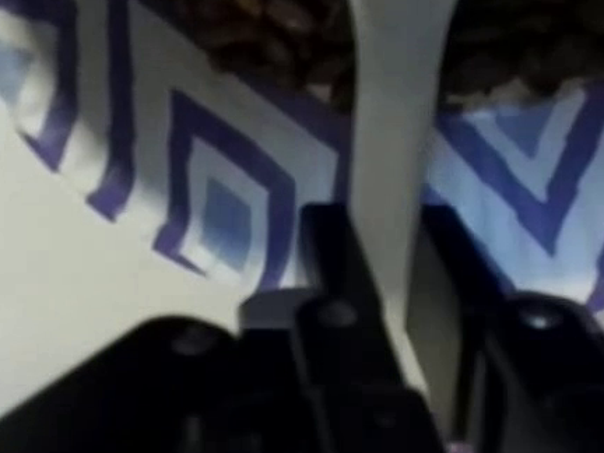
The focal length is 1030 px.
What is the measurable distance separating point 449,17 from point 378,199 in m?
0.03

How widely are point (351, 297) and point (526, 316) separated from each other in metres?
0.02

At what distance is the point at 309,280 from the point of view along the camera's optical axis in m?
0.15

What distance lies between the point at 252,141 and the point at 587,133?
0.06 metres

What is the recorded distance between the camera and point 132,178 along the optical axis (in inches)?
5.99

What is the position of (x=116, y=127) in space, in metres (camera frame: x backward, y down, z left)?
(-0.150, -0.015, 0.028)

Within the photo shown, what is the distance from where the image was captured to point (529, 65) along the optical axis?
172 mm

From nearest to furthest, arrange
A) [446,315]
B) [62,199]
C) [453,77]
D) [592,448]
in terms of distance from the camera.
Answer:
[592,448], [446,315], [453,77], [62,199]

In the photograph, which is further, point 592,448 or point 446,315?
point 446,315

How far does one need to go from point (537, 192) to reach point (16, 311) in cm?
11.7

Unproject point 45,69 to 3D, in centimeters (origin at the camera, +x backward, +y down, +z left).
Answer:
(-13.8, -2.2, 3.5)

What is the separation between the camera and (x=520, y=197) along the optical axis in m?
0.18

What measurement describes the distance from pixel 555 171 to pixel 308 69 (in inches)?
1.78

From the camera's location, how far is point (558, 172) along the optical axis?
0.18m

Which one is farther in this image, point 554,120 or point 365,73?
point 554,120

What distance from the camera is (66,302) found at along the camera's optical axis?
0.23 metres

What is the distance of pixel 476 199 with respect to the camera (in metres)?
0.18

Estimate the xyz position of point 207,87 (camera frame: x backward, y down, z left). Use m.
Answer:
(-0.165, -0.023, 0.015)

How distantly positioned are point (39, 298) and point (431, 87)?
0.11m

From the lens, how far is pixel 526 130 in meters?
0.18

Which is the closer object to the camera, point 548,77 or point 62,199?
point 548,77

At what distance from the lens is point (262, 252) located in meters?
0.17

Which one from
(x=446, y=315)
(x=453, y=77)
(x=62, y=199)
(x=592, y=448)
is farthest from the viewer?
(x=62, y=199)
